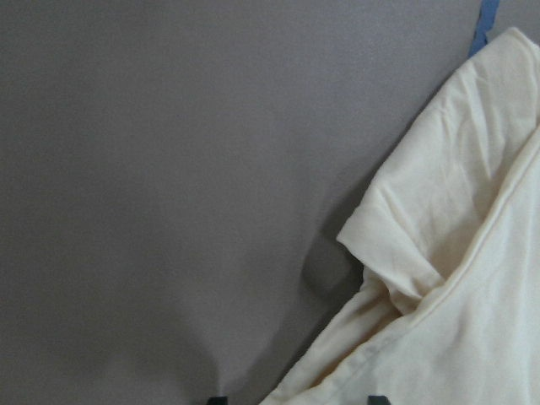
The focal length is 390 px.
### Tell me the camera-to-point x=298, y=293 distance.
About 164 mm from the camera.

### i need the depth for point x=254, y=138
Around 164 mm.

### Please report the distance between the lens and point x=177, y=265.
The camera is 152 mm from point x=177, y=265.

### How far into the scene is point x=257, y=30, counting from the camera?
I'd say 167 mm.

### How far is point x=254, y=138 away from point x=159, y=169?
Roughly 41 mm in a straight line.

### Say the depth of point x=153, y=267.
I'd say 150 mm.

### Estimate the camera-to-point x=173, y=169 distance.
It's about 154 mm away.

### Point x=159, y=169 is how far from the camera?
About 153 mm from the camera.

